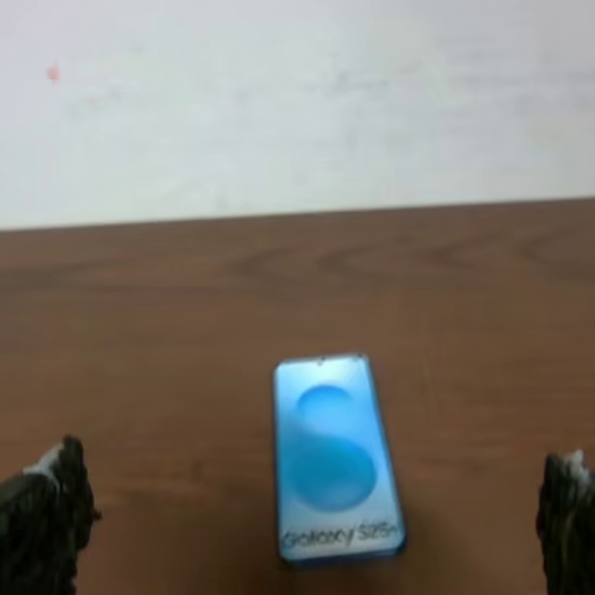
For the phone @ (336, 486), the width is 3 inches.
